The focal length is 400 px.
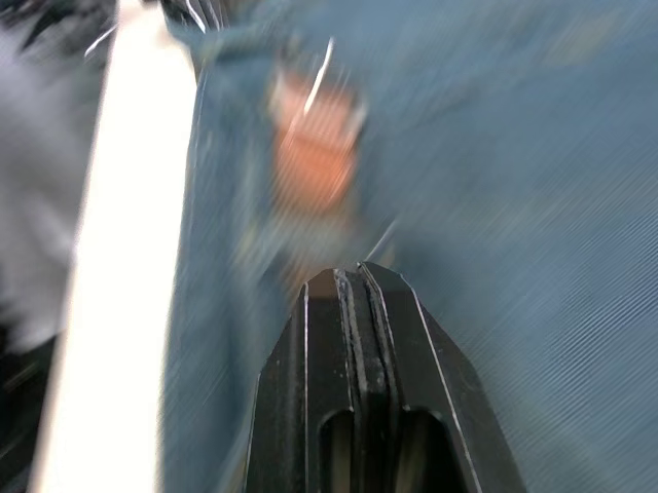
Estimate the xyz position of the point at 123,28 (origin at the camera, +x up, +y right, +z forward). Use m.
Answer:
(0.198, -0.188, 0.368)

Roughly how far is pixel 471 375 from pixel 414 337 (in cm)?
1.0

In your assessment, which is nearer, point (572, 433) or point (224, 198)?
point (572, 433)

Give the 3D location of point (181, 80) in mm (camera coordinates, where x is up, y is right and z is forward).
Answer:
(113, -102, 281)

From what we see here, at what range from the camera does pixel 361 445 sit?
0.058 m

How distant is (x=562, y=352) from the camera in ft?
0.380

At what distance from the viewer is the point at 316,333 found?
2.55 inches

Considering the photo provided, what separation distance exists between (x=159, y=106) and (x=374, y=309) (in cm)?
25.7

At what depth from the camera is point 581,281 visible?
0.125 meters

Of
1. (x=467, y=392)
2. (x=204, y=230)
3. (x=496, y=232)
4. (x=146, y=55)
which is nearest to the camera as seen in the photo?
(x=467, y=392)

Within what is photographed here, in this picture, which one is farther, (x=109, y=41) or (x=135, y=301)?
(x=109, y=41)

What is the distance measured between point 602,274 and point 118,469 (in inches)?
6.88

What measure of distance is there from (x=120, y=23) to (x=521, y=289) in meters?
0.423

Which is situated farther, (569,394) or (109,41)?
(109,41)

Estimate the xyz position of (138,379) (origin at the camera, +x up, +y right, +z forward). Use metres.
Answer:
(-0.054, -0.073, 0.154)

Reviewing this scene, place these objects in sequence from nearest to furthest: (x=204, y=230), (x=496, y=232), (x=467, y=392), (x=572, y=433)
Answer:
(x=467, y=392), (x=572, y=433), (x=496, y=232), (x=204, y=230)

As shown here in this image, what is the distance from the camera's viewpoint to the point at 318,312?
0.069 meters

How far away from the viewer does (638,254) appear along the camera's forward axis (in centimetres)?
12.5

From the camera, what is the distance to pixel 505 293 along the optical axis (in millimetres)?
130

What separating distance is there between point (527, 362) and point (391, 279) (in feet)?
0.225

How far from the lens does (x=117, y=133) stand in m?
0.266

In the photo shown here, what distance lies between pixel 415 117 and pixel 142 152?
16.5 centimetres

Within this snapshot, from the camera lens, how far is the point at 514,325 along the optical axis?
12.4 centimetres
